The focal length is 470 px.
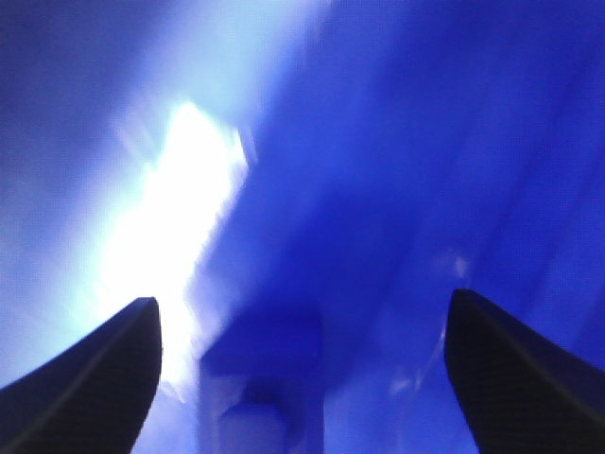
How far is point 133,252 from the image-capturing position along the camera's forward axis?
247 millimetres

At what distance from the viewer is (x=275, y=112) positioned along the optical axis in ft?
0.81

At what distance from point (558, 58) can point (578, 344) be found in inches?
5.57

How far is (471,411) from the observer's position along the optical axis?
103 millimetres

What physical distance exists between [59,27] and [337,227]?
17.1 centimetres

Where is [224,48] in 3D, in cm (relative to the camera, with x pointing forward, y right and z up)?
(24.8, -4.0, 8.7)

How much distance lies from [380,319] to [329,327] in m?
0.03

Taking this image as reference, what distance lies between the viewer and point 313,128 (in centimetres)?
24.5

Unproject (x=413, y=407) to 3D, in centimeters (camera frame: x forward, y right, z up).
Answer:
(23.4, 5.6, -9.7)

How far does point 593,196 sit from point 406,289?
0.341 feet

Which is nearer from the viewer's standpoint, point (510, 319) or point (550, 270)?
point (510, 319)

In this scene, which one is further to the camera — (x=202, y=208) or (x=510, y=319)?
(x=202, y=208)

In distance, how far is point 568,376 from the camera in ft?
0.26

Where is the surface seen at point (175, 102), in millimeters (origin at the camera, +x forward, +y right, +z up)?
(249, -67, 58)

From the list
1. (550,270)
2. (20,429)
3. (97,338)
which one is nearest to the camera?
(20,429)

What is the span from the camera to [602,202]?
23.5 cm

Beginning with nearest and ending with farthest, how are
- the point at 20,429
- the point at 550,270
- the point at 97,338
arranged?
the point at 20,429 < the point at 97,338 < the point at 550,270

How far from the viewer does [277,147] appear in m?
0.25

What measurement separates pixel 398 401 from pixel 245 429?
0.10 m

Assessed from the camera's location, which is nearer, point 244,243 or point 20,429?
point 20,429

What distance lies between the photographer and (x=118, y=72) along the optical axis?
0.25 metres

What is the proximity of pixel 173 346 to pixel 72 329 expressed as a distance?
98 millimetres

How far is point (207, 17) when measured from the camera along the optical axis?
24.8 cm
